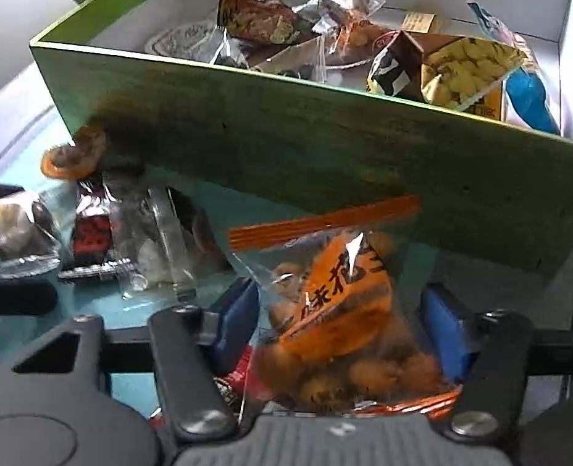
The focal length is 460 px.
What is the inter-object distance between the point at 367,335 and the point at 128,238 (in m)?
0.11

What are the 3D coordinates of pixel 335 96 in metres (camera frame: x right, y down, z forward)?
(0.016, -0.044, 0.143)

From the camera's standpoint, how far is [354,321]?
0.396ft

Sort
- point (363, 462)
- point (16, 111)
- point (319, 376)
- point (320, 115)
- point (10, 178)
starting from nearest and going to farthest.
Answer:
point (363, 462) → point (319, 376) → point (320, 115) → point (10, 178) → point (16, 111)

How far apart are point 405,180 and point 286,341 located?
7.3 cm

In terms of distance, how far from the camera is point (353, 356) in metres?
0.12

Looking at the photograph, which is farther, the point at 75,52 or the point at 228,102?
the point at 75,52

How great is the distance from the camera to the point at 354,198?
18.0 centimetres

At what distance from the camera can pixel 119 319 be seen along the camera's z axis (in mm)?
179

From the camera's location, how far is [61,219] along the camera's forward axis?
21.4 centimetres

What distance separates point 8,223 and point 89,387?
0.15 metres

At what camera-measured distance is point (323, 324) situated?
12.1cm

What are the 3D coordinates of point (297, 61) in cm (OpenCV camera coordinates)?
(0.5, -8.6, 22.1)

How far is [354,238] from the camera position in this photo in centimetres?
13.4

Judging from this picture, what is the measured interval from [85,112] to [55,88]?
0.082 ft

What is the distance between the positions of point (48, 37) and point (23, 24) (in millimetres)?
1130

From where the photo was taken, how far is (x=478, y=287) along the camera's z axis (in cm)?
16.8

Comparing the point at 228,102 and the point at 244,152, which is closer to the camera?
the point at 228,102

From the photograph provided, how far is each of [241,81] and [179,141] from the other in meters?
0.06

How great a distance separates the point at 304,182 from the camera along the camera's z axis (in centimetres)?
18.6

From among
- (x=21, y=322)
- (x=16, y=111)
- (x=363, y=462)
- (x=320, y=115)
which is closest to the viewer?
(x=363, y=462)

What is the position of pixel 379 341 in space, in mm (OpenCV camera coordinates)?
(24, 29, 119)

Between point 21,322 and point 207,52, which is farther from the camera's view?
point 207,52
